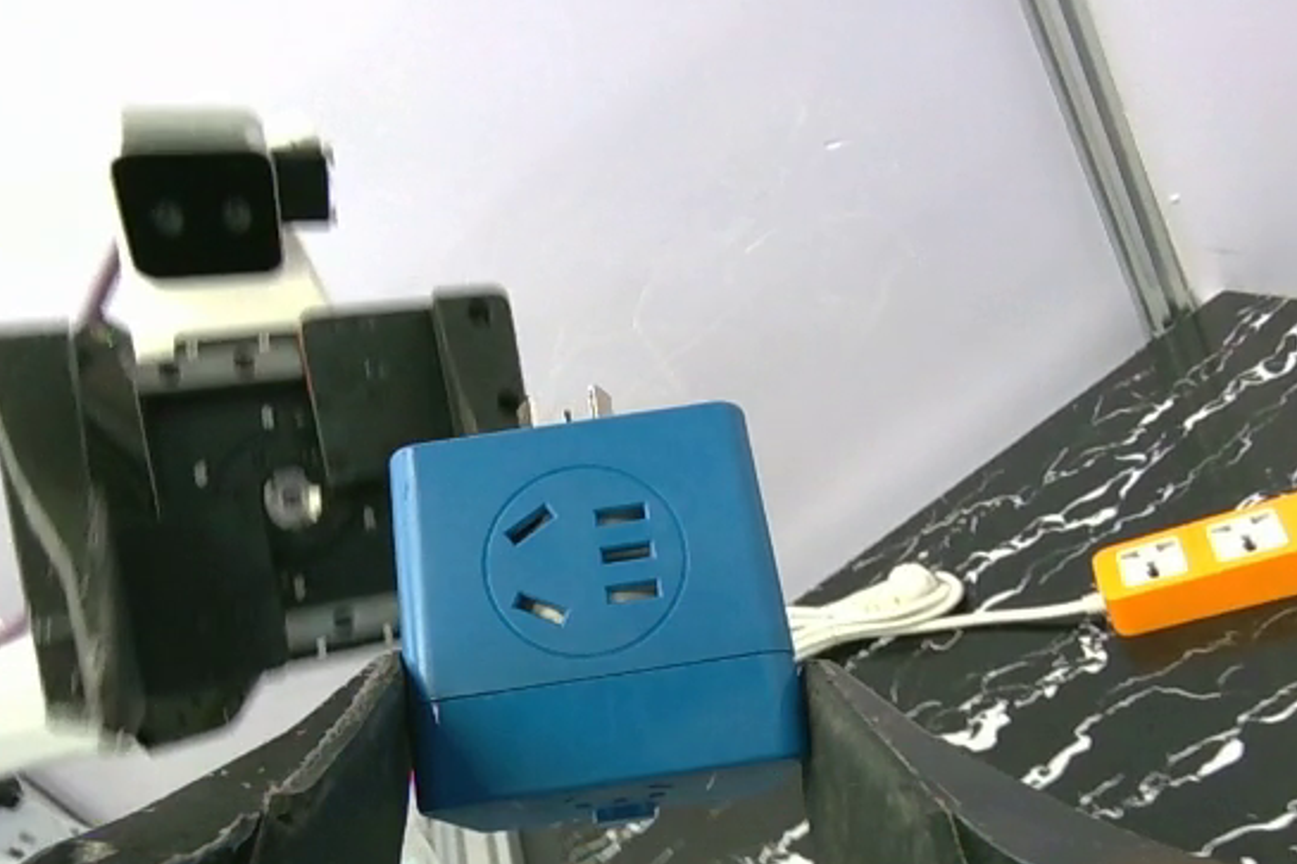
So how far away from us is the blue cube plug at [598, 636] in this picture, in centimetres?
Maybe 13.8 centimetres.
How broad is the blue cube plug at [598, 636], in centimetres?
About 5.7 centimetres across.
